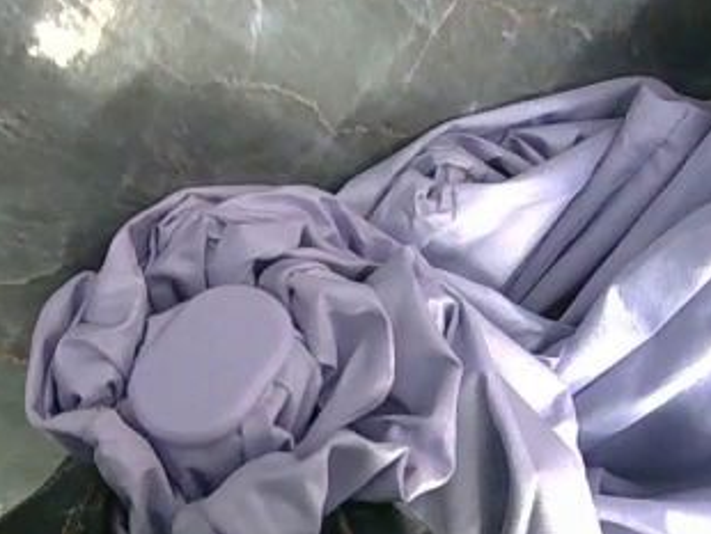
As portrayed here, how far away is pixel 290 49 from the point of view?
117mm

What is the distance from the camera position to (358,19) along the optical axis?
122 millimetres

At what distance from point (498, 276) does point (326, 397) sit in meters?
0.05

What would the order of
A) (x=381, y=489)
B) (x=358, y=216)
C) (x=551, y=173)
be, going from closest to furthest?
(x=381, y=489) → (x=358, y=216) → (x=551, y=173)

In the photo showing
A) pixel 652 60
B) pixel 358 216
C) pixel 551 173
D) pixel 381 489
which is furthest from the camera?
pixel 652 60

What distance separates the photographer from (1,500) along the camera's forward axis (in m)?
0.14

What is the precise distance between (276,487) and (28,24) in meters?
0.06

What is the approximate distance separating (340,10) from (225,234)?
3.2cm

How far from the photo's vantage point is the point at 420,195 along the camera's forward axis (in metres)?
0.14

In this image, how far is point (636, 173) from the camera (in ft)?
0.53

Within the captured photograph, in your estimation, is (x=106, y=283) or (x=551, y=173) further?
(x=551, y=173)

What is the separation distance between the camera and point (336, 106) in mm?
130

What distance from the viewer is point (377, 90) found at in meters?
0.13

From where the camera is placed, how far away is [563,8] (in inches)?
5.95

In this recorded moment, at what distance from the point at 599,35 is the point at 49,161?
101 millimetres

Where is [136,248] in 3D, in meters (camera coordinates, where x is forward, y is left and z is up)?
(0.115, 0.029, 0.002)

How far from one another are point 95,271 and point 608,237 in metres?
0.09

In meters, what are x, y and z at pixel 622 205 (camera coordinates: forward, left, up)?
(0.159, -0.044, 0.010)

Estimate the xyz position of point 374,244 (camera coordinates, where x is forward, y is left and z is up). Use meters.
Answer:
(0.127, -0.002, 0.003)

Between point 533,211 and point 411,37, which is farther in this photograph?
point 533,211

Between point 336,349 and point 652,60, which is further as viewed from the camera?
point 652,60

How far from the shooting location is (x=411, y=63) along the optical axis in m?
0.14

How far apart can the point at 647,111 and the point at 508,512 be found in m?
0.07
